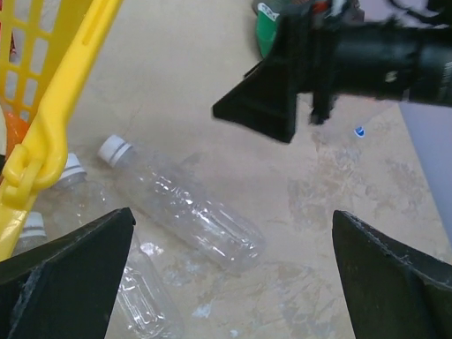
Prompt: If a sheet slid horizontally across the camera's lens and covered the white cap seen at (114, 146) before the bottle cap seen at (33, 228), which side did it come in from, right or left?
Response: right

Prompt: If the bottle cap seen at (33, 228) is dragged toward the white cap seen at (114, 146), which side of the bottle cap seen at (33, 228) leads, right or left?
Response: right

